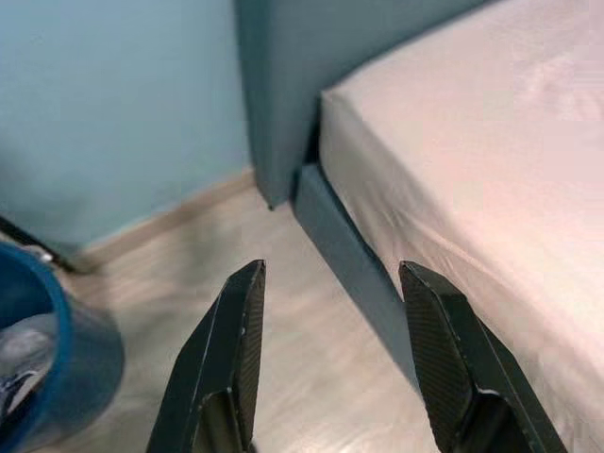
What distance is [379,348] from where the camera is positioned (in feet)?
2.523

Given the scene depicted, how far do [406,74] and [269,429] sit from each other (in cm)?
62.6

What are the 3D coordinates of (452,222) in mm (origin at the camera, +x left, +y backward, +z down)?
(-170, -438, -1)

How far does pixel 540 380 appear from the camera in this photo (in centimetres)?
39.8

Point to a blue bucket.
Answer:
(47, 350)

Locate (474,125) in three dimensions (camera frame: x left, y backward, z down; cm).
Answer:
(-21.6, -48.4, -12.4)

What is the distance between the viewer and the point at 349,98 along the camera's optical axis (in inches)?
19.52

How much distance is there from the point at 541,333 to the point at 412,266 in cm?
35.9

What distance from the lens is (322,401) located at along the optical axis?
2.335ft

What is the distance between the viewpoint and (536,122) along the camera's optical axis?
1.618 feet

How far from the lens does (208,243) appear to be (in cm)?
85.1

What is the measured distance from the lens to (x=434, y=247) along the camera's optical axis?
458 mm

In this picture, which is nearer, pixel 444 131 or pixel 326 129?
pixel 444 131

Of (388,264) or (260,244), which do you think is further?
(260,244)

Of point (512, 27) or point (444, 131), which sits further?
point (512, 27)

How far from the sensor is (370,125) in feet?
1.605

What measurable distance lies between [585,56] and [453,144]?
0.283m

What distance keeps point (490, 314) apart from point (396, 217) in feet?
0.507
